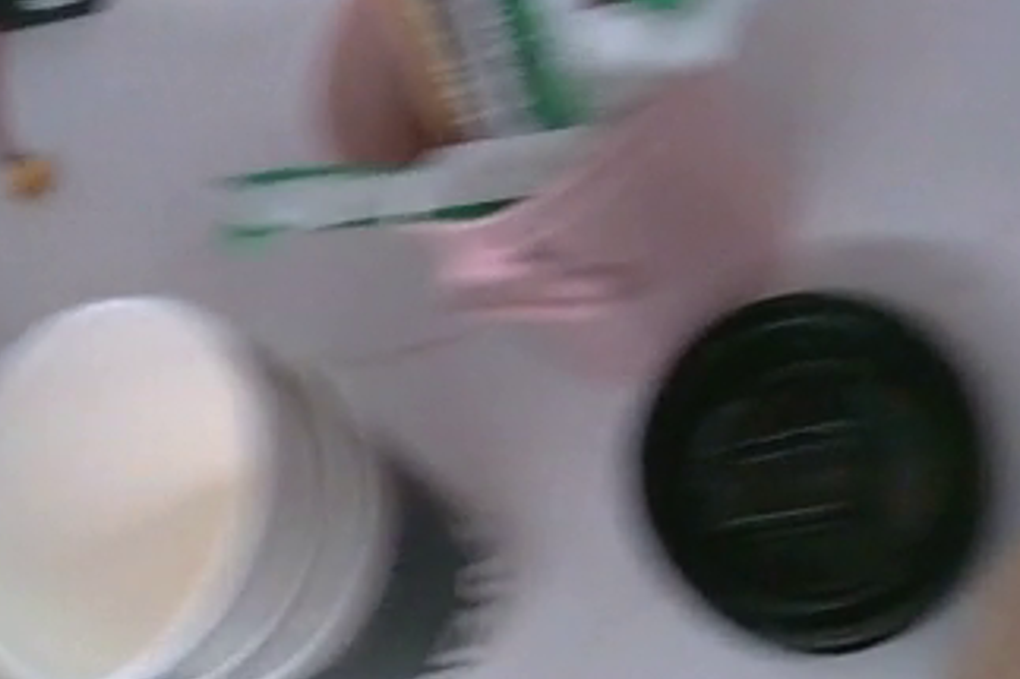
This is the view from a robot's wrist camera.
1. Of the loose black lid located at x=810, y=465 and the lidless white paper cup located at x=156, y=503, how many sit further right in the photo than the lidless white paper cup located at x=156, y=503: none or one?
One
2. Compared with panning left, does panning the camera right carry more or less chance of the loose black lid located at x=810, y=465 blocking the middle of the view?
More
3. If this photo were flipped top to bottom, which half would the lidless white paper cup located at x=156, y=503 appear in, right or left?
Left
